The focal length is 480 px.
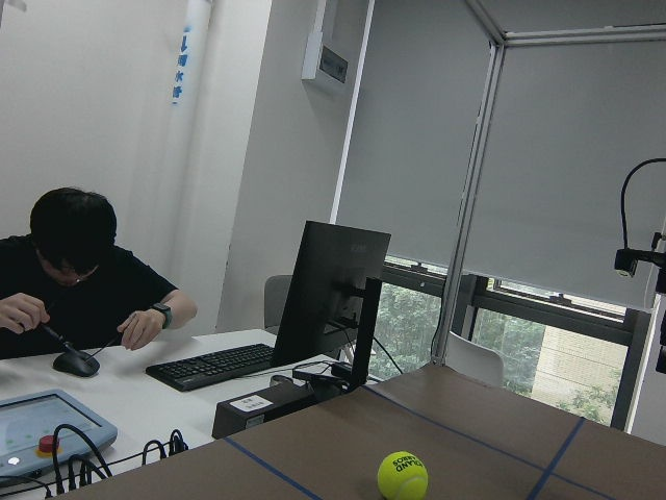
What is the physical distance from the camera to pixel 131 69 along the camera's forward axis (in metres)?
2.341

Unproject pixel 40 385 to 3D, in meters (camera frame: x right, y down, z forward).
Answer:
(-0.618, 0.283, 1.016)

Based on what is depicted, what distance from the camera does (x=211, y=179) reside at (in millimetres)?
2385

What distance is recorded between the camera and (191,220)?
2.442m

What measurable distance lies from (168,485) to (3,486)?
26.6 centimetres

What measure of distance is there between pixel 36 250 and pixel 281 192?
4.883 ft

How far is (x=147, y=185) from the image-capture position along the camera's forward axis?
2.486 metres

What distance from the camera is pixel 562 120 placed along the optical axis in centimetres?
240.8

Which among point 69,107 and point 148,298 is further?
point 69,107

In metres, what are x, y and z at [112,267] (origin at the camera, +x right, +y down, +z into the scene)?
(-0.615, 0.042, 1.348)

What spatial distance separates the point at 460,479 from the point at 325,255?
20.18 inches

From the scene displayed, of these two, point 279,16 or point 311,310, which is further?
point 279,16

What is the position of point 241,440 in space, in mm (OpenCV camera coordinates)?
(-142, 292, 751)

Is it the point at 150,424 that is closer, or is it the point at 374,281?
the point at 150,424

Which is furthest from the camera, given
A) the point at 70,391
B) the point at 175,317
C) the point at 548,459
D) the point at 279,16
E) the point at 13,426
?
the point at 279,16

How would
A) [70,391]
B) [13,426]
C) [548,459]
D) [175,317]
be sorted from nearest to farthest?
1. [13,426]
2. [548,459]
3. [70,391]
4. [175,317]

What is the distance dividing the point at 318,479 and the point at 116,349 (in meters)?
0.850

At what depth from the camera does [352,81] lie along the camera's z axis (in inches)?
116.13

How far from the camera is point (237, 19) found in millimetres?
2317

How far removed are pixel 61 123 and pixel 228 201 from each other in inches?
31.35

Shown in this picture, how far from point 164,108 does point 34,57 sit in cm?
59.4

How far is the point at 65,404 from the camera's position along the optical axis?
0.899 meters

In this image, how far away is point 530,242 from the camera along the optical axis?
2454 mm
